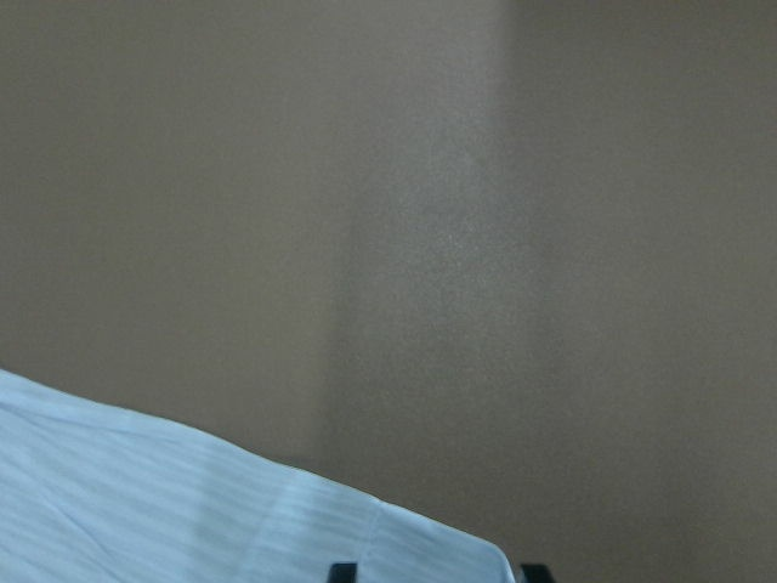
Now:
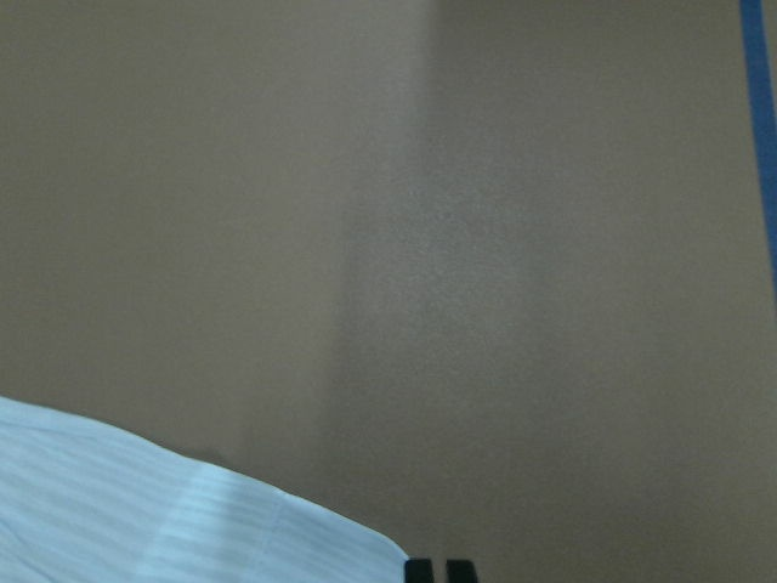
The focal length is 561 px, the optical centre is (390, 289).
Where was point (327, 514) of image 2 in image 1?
[429, 525]
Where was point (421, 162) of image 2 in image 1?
[507, 157]
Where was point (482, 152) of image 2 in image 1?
[570, 147]
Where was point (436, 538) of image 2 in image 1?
[545, 552]
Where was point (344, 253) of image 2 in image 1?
[431, 250]
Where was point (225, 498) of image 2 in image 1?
[320, 507]
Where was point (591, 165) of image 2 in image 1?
[684, 163]
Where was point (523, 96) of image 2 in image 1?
[609, 90]
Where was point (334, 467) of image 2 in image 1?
[433, 475]
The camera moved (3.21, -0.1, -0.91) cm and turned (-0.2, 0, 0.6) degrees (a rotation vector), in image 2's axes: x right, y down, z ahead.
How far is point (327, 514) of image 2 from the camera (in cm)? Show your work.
Match in image 1: (429, 525)
Lens distortion: small
With the camera's turn undone = (429, 525) rotated by (0.2, 0, -0.6) degrees = (431, 522)
Parallax in x = 431 − 327 = 104 px
Pixels from centre = 431 − 390 = 41 px
Depth = (focal length × move right − pixels from centre × move ahead) ÷ parallax = (561 × 3.21 − 41 × (-0.91)) ÷ 104 = (1800.81 − (-37.31)) ÷ 104 = 1838.12 ÷ 104 = 17.7 cm
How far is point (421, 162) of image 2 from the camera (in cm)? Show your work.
Match in image 1: (507, 157)
Lens distortion: small
With the camera's turn undone = (507, 157) rotated by (0.2, 0, -0.6) degrees = (506, 154)
Parallax in x = 506 − 421 = 85 px
Pixels from centre = 506 − 390 = 116 px
Depth = (focal length × move right − pixels from centre × move ahead) ÷ parallax = (561 × 3.21 − 116 × (-0.91)) ÷ 85 = (1800.81 − (-105.56)) ÷ 85 = 1906.37 ÷ 85 = 22.4 cm
